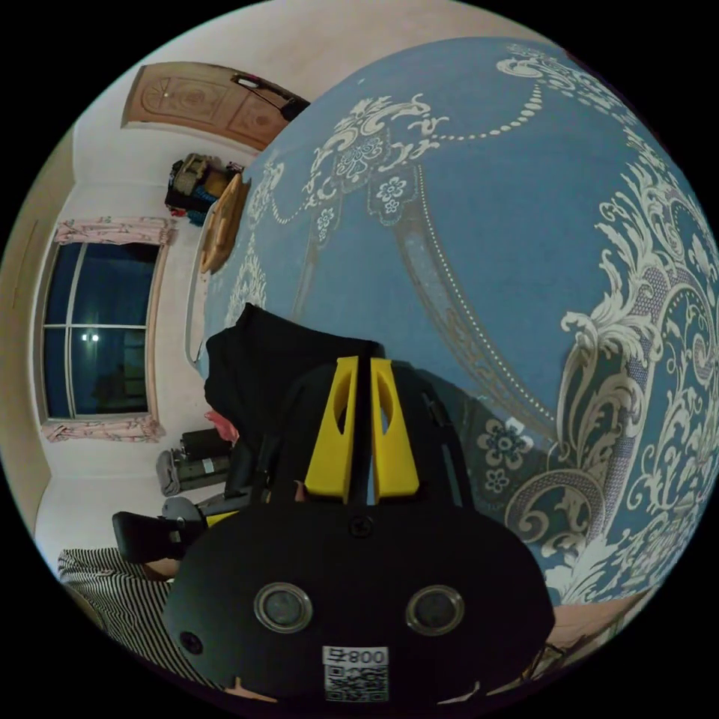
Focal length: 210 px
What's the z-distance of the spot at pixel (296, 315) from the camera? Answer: 430 millimetres
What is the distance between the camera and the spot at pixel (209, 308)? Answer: 1135 millimetres
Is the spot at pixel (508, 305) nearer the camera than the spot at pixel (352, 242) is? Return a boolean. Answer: true
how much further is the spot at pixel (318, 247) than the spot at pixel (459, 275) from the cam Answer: 170 millimetres
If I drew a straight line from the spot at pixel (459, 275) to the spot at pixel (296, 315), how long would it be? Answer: 332 millimetres
